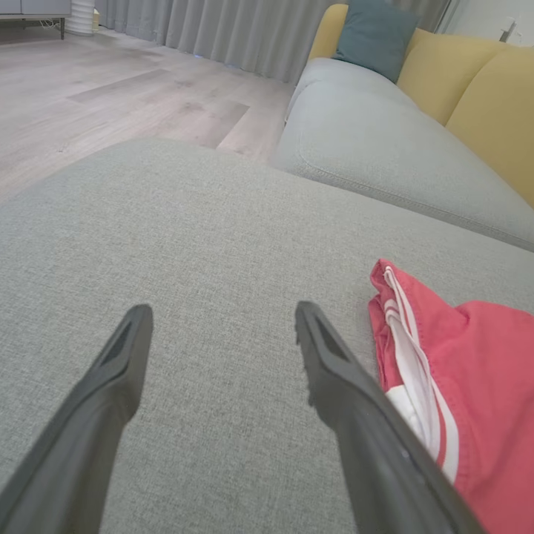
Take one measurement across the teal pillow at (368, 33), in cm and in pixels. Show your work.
Physical span ≈ 44.1 cm
Edge pixels: (343, 24), (407, 47)
Span in pixels = √((407 − 343)² + (47 − 24)²) = 68 px
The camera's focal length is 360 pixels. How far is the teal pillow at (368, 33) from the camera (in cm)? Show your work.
Depth = focal length × physical span / span in pixels = 360 × 44.1 / 68 = 233.5 cm
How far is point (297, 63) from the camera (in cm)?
326.8
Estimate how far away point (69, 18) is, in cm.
272.5
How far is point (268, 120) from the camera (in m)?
2.14
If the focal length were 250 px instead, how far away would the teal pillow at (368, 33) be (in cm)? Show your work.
Depth = focal length × physical span / span in pixels = 250 × 44.1 / 68 = 162.1 cm
